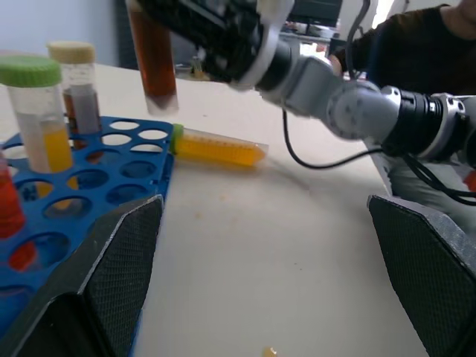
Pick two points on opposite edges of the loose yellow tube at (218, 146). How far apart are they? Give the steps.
True size ≈ 3.6 cm
Edge pixels: (214, 165), (221, 135)
Size in pixels = √((221 - 214)² + (165 - 135)²) = 31 px
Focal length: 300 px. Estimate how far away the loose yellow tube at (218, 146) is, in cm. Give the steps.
Depth = focal length · true size / size in pixels = 300 · 3.6 / 31 = 34.8 cm
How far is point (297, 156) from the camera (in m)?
0.386
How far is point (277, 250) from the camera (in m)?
0.236
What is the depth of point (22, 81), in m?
0.176
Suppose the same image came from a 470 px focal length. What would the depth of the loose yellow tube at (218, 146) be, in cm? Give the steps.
Depth = focal length · true size / size in pixels = 470 · 3.6 / 31 = 54.6 cm
